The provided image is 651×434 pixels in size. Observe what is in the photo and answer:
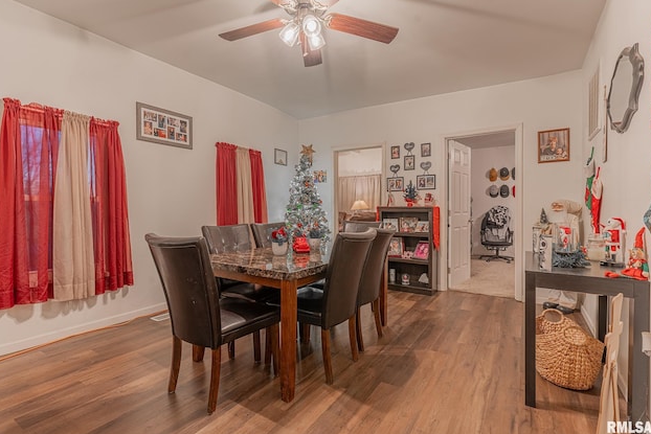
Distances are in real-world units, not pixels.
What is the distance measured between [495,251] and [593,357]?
591cm

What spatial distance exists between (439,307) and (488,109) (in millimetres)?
2590

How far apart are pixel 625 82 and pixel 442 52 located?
172cm

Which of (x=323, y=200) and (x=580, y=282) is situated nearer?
(x=580, y=282)

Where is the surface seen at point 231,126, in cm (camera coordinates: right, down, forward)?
(-128, -124, 439)

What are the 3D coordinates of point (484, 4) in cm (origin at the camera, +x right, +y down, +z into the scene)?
(123, -164, 251)

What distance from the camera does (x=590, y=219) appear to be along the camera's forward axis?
3006 mm

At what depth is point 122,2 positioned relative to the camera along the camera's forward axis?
248 centimetres

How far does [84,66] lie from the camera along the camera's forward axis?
2.90 m

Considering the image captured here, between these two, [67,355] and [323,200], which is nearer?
[67,355]

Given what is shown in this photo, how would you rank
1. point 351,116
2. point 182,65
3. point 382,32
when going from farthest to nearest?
point 351,116 → point 182,65 → point 382,32

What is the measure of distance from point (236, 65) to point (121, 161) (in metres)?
1.58

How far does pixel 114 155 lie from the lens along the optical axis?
302 cm

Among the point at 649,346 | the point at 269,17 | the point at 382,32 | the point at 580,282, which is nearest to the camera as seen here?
the point at 649,346

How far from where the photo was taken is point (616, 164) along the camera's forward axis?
84.3 inches

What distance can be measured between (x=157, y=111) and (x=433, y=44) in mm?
2931

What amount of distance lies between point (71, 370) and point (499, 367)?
2979 mm

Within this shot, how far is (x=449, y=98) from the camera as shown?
441 centimetres

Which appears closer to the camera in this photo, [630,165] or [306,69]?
[630,165]

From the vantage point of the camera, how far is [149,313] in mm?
3408

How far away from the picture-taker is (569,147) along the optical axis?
3.70 metres

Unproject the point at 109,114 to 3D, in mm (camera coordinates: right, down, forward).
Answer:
(-2074, -984, 3078)

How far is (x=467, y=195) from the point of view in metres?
5.16
